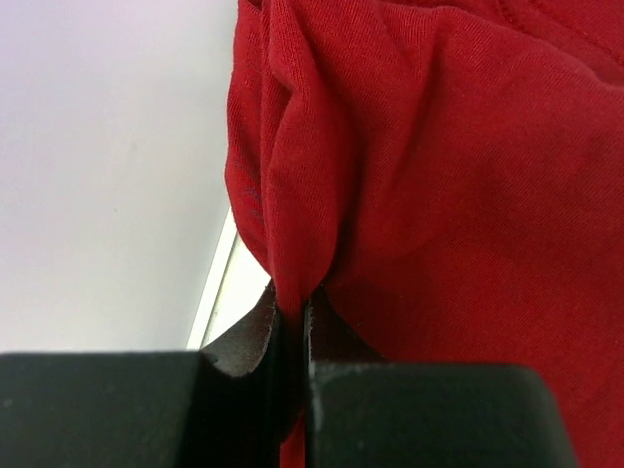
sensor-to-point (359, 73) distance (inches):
4.7
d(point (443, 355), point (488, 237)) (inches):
1.7
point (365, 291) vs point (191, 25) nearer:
point (365, 291)
